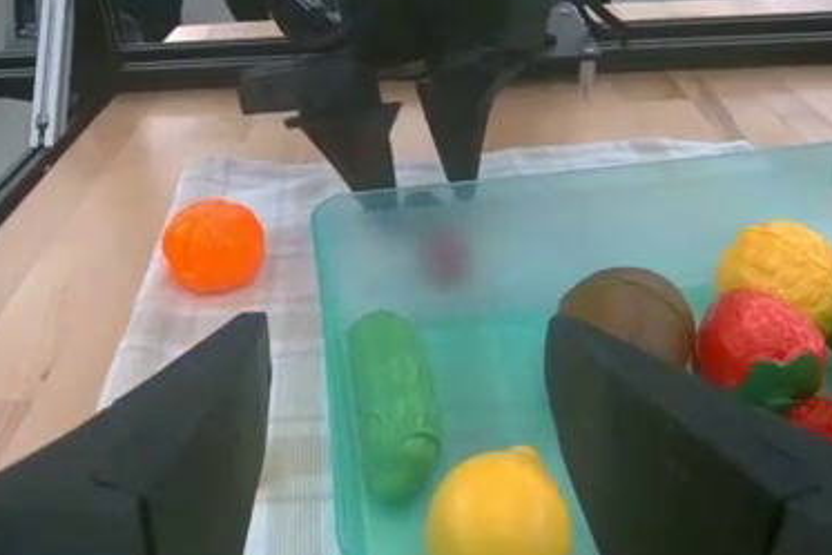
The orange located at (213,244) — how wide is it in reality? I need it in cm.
approximately 5.1 centimeters
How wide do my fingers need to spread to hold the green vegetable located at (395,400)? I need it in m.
approximately 0.030 meters
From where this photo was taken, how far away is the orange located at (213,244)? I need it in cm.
approximately 36.2 centimeters
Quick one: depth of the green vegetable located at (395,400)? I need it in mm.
approximately 267 millimeters
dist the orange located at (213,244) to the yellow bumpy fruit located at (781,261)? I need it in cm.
approximately 25.4 centimeters
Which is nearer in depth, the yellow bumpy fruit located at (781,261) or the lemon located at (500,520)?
the lemon
